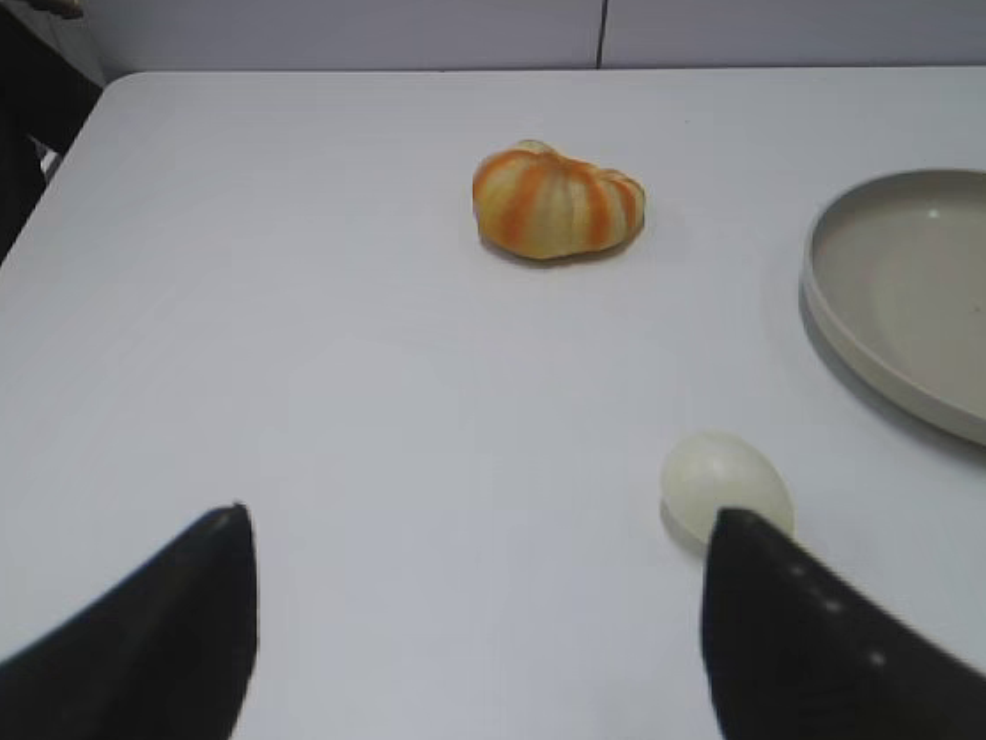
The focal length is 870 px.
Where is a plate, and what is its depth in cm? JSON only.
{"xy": [903, 369], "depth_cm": 45.5}
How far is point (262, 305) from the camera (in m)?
0.51
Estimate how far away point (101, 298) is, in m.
0.53
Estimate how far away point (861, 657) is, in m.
0.08
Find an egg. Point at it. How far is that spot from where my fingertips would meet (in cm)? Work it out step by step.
Where the fingertips would meet: at (474, 568), depth ~ 12.0 cm
Egg: at (721, 480), depth ~ 37.0 cm
Ahead = object depth - fingertip depth = 37.0 - 12.0 = 25.0 cm
Right of the fingertips ~ 10.9 cm
Down from the fingertips ~ 2.8 cm
Straight-line distance = sqrt(ahead**2 + right**2 + down**2) = sqrt(25.0**2 + 10.9**2 + 2.8**2) = 27.4 cm
